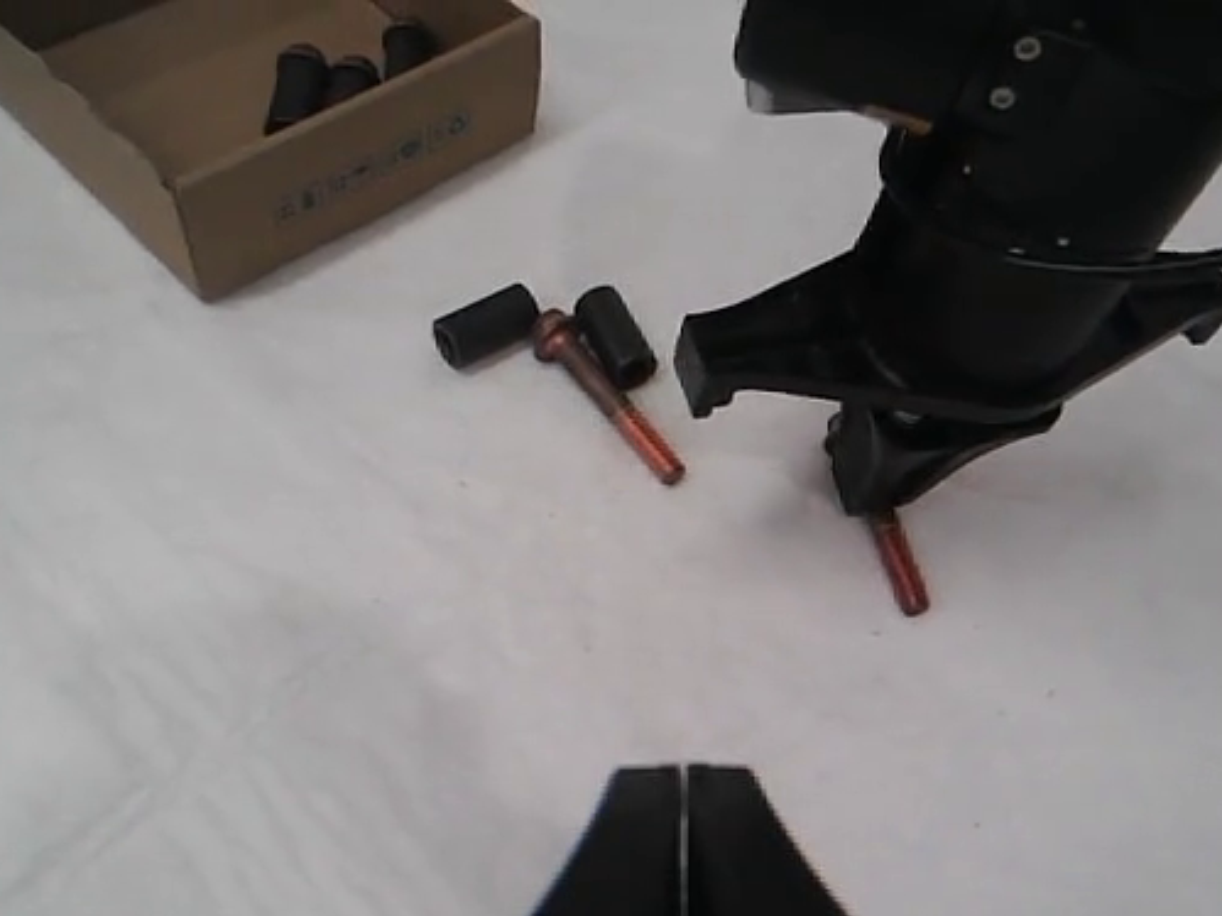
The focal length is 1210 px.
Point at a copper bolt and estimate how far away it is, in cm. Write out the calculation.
Pixel: (557, 344)
Edge pixels: (538, 321), (684, 467)
Size in the image = √((684 - 538)² + (467 - 321)²) = 206 px
Actual size ≈ 7.0 cm
Distance from the camera = focal length × actual size / size in the image = 1210 × 7.0 / 206 = 41.1 cm
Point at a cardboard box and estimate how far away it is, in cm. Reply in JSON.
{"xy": [143, 91], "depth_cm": 45.1}
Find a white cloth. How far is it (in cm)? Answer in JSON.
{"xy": [290, 625], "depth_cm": 35.5}
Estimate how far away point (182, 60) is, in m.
0.462
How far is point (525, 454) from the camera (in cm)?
39.7
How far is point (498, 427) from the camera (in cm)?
40.1
